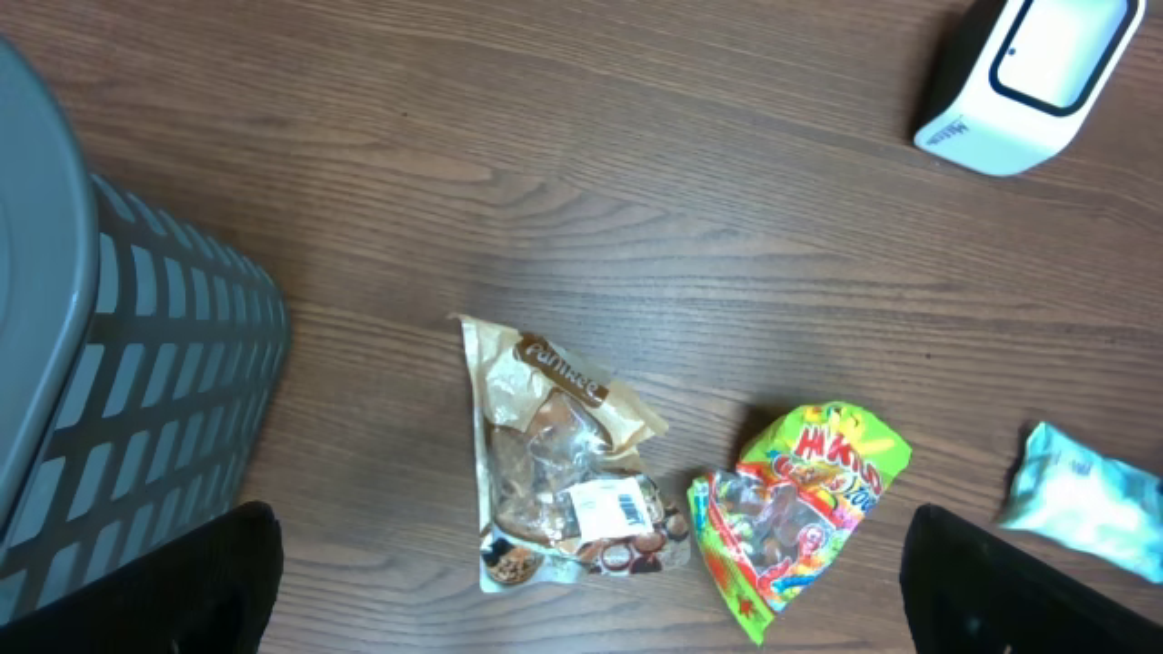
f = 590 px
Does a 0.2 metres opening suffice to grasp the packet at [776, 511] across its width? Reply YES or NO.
YES
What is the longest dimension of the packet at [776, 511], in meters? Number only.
0.154
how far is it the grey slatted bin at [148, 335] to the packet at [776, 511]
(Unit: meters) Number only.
0.366
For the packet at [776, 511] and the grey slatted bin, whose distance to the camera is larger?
packet
